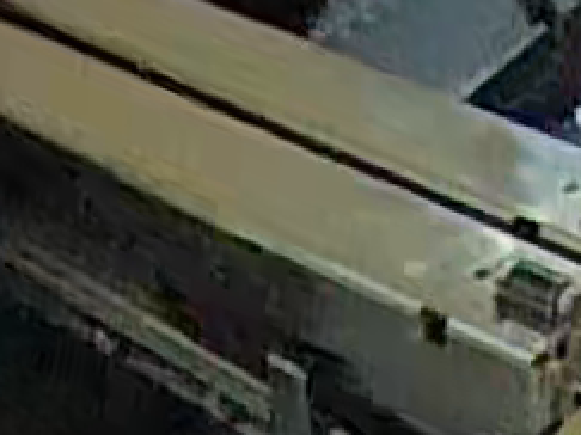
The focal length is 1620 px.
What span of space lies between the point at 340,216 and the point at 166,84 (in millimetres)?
66

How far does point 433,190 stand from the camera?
0.312 m

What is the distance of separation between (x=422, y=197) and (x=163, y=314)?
7.5 cm

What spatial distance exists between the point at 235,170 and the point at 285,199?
0.62 inches

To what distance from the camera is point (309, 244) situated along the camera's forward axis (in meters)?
0.301

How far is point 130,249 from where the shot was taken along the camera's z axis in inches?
14.14

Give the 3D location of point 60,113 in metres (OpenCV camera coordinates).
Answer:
(-0.047, -0.021, 0.342)

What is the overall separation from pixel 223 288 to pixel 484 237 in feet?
0.239

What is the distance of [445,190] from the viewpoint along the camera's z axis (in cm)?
31.1

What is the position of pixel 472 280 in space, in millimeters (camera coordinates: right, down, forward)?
(32, 11, 287)

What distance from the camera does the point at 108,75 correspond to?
35.2cm

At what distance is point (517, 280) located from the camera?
0.920 feet

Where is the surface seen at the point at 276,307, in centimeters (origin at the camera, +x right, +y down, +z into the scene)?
(-0.3, 1.9, 33.6)

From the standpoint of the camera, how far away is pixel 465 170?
312mm

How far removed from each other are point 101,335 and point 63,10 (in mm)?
74

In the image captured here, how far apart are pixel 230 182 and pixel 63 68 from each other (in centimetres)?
5.8

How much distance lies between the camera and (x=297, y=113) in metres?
0.335

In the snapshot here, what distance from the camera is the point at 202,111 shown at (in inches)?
13.41
